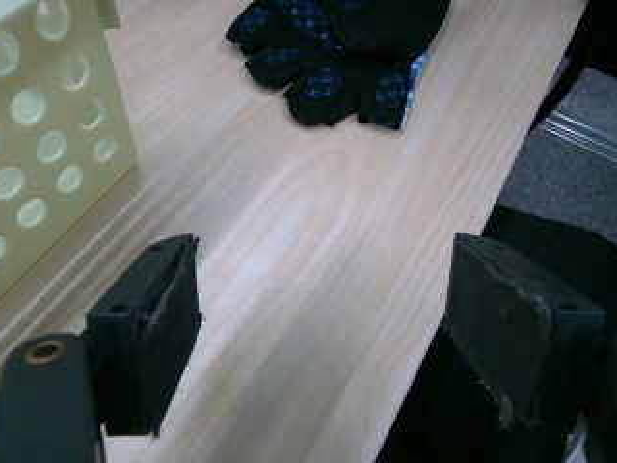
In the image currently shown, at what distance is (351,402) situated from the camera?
0.417 feet

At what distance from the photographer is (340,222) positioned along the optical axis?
15.8 centimetres

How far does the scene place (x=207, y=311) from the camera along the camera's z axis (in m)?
0.135

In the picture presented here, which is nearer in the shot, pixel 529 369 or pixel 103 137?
pixel 529 369

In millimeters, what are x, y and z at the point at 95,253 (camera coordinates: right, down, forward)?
(-73, 8, 139)

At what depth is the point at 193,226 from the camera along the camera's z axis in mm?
149

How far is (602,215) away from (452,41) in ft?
3.419

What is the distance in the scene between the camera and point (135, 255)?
141 millimetres

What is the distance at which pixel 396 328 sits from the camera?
0.460ft

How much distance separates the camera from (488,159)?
0.183 metres

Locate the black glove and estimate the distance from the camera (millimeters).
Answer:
(336, 47), 196 millimeters

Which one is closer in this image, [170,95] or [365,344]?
[365,344]

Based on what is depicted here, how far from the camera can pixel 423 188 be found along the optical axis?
171 mm

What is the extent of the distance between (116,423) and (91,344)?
13 mm

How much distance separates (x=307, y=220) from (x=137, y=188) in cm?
6.5

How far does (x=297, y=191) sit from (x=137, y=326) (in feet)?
0.349

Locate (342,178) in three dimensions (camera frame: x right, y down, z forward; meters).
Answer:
(0.013, -0.021, 0.168)

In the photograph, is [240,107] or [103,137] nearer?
[103,137]
